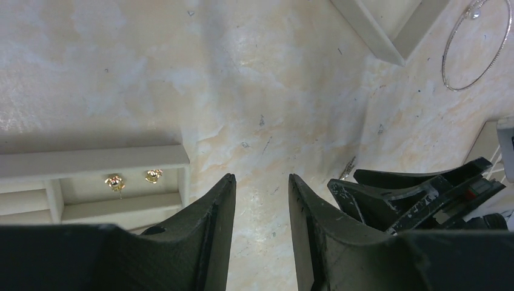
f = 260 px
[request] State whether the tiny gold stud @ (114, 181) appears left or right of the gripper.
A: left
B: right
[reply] A
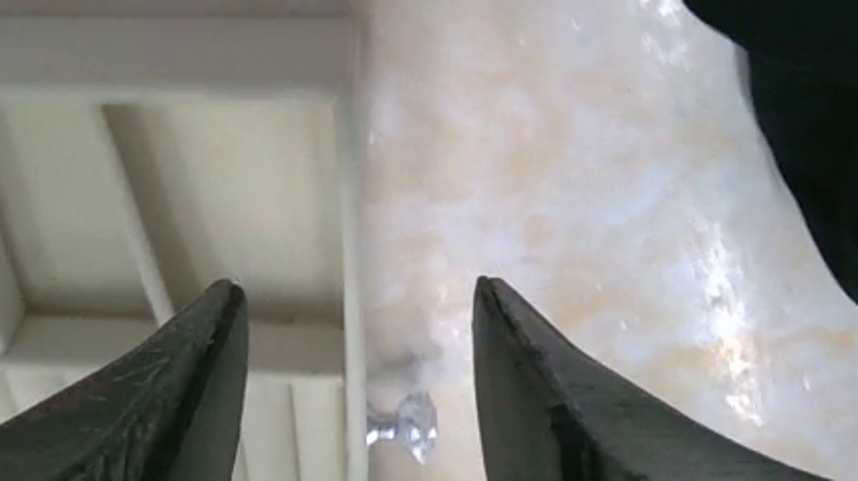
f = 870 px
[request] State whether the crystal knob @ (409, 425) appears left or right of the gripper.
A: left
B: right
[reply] B
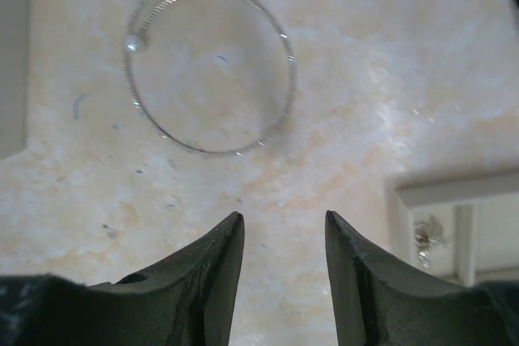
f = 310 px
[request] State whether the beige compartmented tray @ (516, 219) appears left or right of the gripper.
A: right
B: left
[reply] A
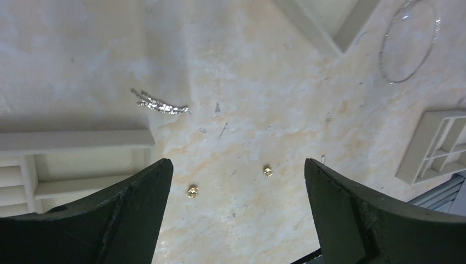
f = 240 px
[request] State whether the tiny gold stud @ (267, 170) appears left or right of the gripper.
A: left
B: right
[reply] B
